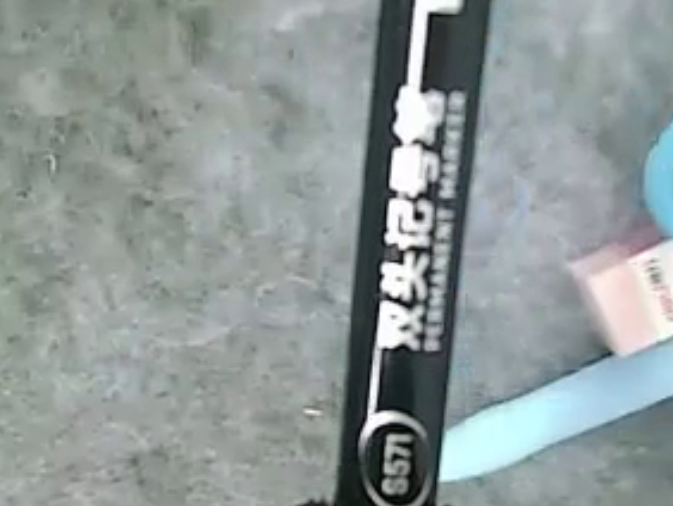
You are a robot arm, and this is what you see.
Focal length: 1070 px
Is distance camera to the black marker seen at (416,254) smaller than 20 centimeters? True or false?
True.
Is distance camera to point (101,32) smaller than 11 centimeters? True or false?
False.
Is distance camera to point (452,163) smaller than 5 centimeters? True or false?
False.
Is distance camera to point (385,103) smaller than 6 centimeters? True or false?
False.
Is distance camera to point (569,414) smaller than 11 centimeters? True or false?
False.
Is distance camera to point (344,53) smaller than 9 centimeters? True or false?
False.
